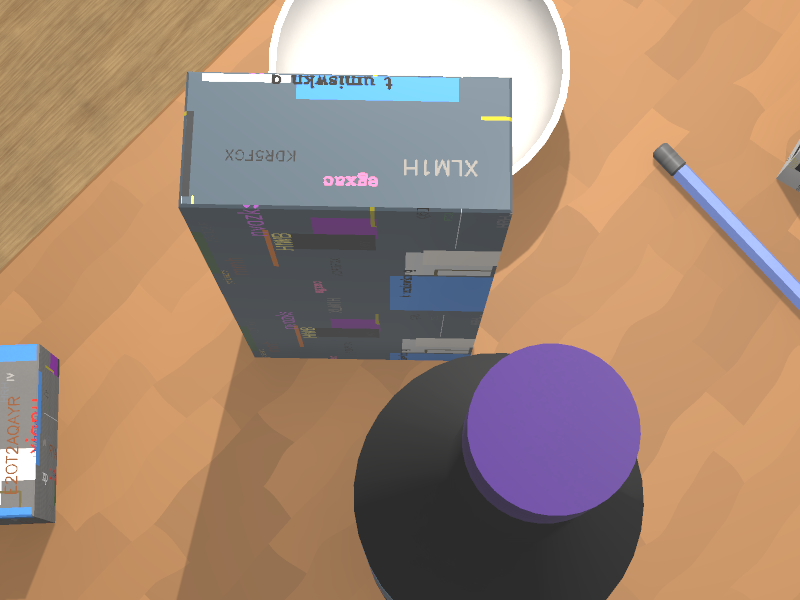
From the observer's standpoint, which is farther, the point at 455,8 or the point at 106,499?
the point at 455,8

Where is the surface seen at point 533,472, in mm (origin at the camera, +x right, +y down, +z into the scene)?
(23, 30, 214)

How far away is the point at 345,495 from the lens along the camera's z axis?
20.16 inches

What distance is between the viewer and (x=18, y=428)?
0.485m

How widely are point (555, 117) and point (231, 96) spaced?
0.202m

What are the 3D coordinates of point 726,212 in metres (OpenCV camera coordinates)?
(0.139, -0.037, 0.535)

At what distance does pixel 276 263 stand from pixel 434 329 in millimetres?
100

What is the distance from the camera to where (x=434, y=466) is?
0.284 metres

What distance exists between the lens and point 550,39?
53.0cm

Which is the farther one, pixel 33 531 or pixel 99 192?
pixel 99 192

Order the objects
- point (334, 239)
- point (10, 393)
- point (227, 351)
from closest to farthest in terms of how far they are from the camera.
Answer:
point (334, 239), point (10, 393), point (227, 351)

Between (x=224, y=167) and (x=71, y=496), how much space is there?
22.5cm

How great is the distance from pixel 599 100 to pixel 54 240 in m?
0.246

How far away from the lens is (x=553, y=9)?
0.525 metres

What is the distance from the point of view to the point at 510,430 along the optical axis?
0.709 ft

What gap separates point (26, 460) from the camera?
18.98 inches

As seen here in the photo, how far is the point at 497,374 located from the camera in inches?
8.61
